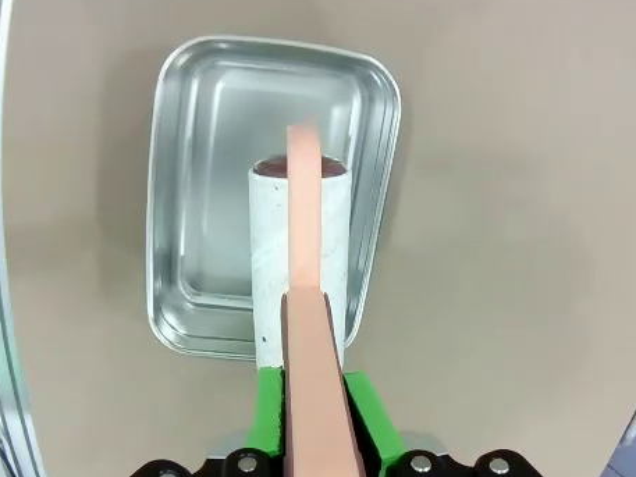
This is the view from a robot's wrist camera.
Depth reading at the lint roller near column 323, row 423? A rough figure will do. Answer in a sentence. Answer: The lint roller near column 323, row 423 has a depth from the camera of 0.12 m.
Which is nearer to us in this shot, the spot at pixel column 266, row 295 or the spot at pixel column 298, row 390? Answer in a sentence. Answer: The nearer to the camera, of the spot at pixel column 266, row 295 and the spot at pixel column 298, row 390, is the spot at pixel column 298, row 390.
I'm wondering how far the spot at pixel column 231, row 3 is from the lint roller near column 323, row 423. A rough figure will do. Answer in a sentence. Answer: The 3D distance between the lint roller near column 323, row 423 and the spot at pixel column 231, row 3 comes to 0.26 m.
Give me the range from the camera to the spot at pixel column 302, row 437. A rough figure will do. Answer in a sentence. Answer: The range from the camera to the spot at pixel column 302, row 437 is 0.11 m.
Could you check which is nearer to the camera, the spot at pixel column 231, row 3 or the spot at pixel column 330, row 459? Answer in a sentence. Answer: Checking the spot at pixel column 231, row 3 against the spot at pixel column 330, row 459, the one with less depth is the spot at pixel column 330, row 459.
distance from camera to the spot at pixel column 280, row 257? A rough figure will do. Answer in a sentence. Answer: The distance between the lens and the spot at pixel column 280, row 257 is 0.19 m.
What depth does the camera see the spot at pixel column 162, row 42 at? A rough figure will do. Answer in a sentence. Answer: Measured from the camera, the spot at pixel column 162, row 42 is 0.29 m away.
